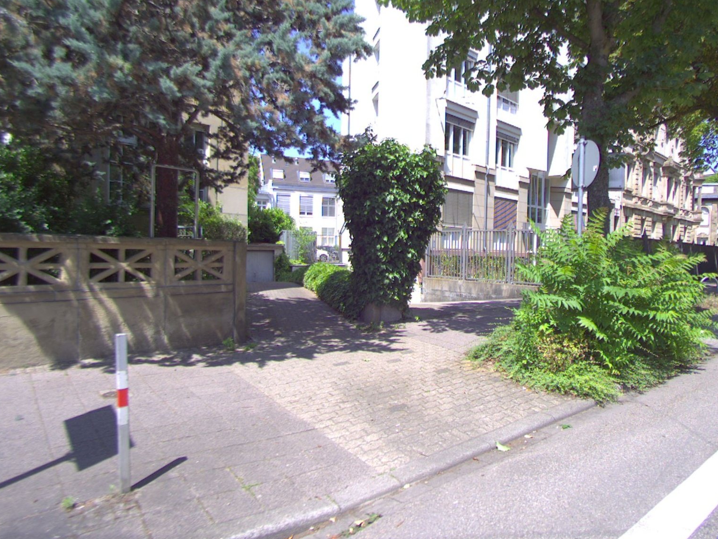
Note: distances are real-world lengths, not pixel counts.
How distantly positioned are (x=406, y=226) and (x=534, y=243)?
1905cm

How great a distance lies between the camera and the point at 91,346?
5648 mm

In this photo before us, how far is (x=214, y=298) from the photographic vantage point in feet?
21.5

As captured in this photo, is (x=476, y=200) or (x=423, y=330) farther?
(x=476, y=200)

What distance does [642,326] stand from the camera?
561 centimetres

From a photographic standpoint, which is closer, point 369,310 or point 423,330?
point 423,330

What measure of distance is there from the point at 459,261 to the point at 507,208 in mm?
6649

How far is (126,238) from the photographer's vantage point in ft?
19.1

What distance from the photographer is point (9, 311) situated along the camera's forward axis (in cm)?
514

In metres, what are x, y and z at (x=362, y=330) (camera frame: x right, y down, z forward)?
(0.08, 0.98, 7.89)

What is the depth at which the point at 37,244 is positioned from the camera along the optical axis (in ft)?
17.3

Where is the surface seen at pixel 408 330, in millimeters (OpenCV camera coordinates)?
(840, 994, 7930)

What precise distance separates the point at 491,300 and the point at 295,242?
20.5m

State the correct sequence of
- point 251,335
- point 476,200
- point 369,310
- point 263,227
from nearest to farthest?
1. point 251,335
2. point 369,310
3. point 476,200
4. point 263,227

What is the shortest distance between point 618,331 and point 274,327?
520cm

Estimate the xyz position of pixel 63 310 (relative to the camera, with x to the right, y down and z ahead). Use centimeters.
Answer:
(-325, 43, 545)

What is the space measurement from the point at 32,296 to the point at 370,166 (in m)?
5.00

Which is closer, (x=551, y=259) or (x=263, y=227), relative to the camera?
(x=551, y=259)

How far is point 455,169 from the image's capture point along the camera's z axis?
1970cm

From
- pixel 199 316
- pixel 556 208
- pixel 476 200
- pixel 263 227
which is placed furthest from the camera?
pixel 263 227

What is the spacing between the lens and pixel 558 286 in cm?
635

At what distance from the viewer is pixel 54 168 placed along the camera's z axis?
877 centimetres

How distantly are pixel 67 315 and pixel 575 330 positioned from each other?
5.91 meters
